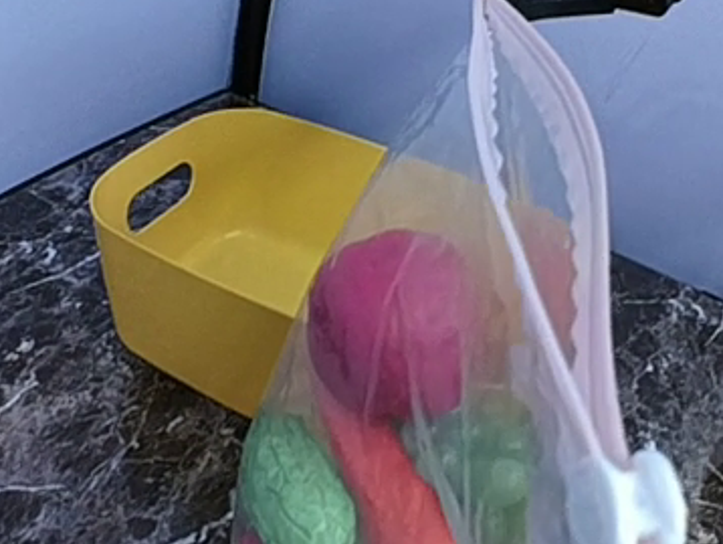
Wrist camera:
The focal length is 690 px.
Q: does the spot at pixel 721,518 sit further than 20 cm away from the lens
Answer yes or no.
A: yes
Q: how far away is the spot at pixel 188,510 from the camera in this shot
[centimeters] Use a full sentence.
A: In this image, the depth of the spot at pixel 188,510 is roughly 38.6 cm.
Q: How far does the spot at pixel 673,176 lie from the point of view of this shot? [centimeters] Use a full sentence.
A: From where the picture was taken, the spot at pixel 673,176 is about 69.4 cm away.
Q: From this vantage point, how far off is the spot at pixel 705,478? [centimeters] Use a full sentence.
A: The spot at pixel 705,478 sits 45.6 cm from the camera.
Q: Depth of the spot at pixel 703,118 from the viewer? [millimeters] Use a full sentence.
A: In camera coordinates, the spot at pixel 703,118 has a depth of 649 mm.
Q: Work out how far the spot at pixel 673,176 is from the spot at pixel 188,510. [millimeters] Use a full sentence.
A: A straight line from the spot at pixel 673,176 to the spot at pixel 188,510 would be 590 mm long.
